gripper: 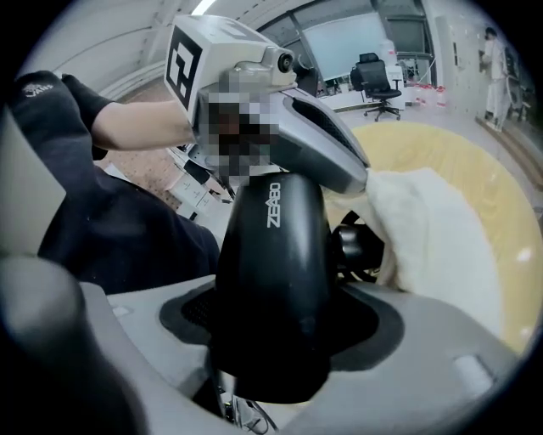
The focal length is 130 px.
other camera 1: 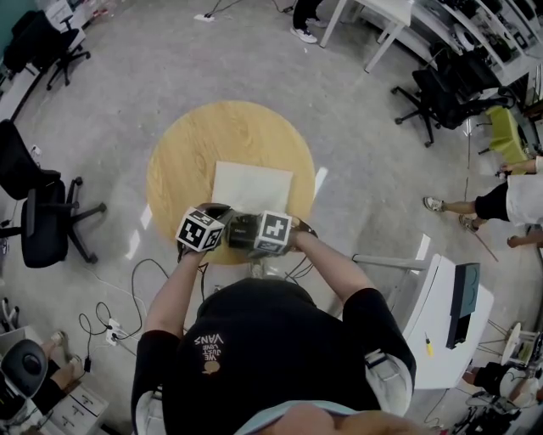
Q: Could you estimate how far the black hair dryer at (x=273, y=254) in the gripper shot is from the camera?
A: From where the picture was taken, the black hair dryer at (x=273, y=254) in the gripper shot is about 10.1cm away.
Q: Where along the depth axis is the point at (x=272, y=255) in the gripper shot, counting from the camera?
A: The distance between the lens and the point at (x=272, y=255) in the gripper shot is 10.1cm.
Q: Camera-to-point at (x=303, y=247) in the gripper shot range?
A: From where the picture was taken, the point at (x=303, y=247) in the gripper shot is about 10.0cm away.
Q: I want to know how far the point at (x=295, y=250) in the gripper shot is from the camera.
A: The z-distance from the camera to the point at (x=295, y=250) in the gripper shot is 10.0cm.
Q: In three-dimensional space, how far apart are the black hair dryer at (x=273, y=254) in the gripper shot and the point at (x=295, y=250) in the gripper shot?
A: Going straight from the black hair dryer at (x=273, y=254) in the gripper shot to the point at (x=295, y=250) in the gripper shot covers 1.8cm.
